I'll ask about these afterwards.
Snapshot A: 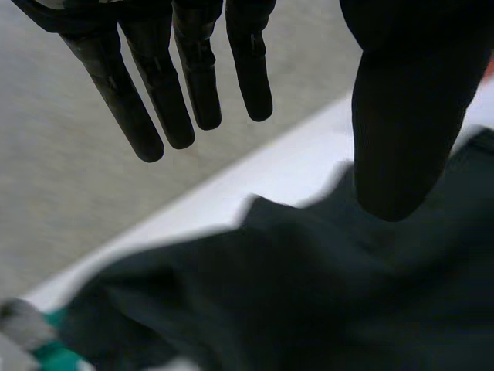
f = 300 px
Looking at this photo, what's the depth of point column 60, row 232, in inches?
25.8
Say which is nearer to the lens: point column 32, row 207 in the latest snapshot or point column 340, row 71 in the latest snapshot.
point column 32, row 207 in the latest snapshot
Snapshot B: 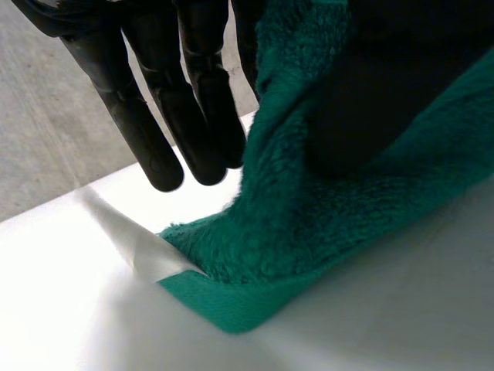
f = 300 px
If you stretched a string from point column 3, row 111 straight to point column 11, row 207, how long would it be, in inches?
5.7
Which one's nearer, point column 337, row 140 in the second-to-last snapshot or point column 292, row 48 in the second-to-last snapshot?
point column 337, row 140 in the second-to-last snapshot
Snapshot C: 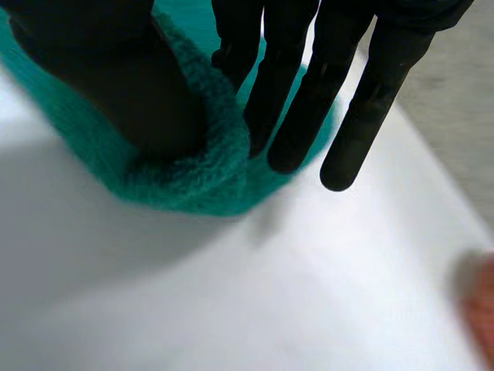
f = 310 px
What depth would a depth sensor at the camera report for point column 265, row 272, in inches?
6.1
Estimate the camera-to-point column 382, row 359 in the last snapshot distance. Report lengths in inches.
7.1
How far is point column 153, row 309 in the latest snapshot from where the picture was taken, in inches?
4.5
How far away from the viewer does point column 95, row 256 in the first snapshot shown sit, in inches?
26.2
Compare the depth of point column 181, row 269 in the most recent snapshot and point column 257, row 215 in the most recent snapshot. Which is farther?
point column 257, row 215 in the most recent snapshot
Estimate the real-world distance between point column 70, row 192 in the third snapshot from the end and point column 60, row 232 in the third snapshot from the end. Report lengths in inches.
3.5
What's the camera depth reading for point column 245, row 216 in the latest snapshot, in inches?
6.5
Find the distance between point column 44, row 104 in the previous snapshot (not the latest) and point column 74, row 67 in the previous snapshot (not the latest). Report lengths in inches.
3.2
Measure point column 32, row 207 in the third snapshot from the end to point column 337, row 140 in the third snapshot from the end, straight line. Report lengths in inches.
25.5
